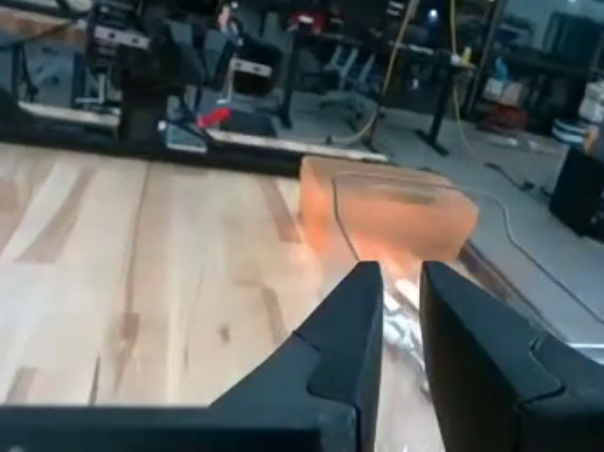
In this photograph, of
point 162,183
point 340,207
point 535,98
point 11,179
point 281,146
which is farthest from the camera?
point 535,98

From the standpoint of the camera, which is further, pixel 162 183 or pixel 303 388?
pixel 162 183

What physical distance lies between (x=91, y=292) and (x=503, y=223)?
3318mm

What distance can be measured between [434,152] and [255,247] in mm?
4253

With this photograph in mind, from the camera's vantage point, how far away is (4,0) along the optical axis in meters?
1.743

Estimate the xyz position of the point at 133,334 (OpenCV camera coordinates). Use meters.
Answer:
(-0.116, 0.075, 0.412)

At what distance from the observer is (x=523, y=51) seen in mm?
4985

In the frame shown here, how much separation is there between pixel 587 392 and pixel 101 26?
0.553 meters

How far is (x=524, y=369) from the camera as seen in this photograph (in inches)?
2.56

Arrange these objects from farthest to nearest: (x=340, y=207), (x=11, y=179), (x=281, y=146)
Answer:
(x=281, y=146) > (x=11, y=179) > (x=340, y=207)

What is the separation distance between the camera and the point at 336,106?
5.028 m

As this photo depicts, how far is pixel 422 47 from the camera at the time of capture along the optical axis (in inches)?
179.18

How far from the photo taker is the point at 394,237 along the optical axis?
58.8 centimetres

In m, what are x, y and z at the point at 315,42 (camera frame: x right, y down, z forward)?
(0.110, -1.372, 4.178)

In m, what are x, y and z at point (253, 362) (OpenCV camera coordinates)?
(-0.033, 0.095, 0.406)

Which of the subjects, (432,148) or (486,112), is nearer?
(432,148)

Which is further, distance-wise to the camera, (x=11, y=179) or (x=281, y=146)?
(x=281, y=146)

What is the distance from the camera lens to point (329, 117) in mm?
4878

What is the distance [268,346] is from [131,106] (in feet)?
1.384

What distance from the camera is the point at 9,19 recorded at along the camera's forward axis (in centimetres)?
167.3

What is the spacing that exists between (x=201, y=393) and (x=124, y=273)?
6.14 inches

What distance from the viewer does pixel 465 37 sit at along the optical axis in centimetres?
480.1

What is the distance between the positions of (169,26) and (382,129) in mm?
4575
